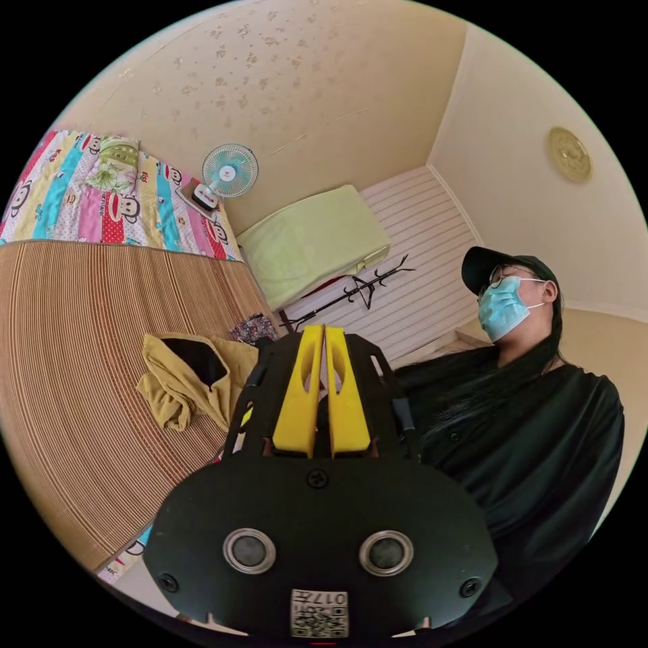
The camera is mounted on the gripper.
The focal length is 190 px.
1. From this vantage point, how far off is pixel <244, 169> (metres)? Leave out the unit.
0.90
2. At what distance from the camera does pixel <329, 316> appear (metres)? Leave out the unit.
2.72
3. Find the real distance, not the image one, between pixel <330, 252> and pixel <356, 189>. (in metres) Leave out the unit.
1.21
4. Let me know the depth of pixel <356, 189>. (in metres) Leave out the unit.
2.31
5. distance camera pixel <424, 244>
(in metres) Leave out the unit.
2.39
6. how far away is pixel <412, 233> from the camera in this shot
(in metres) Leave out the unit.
2.39
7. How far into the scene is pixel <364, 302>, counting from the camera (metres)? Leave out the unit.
2.64
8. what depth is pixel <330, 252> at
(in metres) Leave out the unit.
2.16
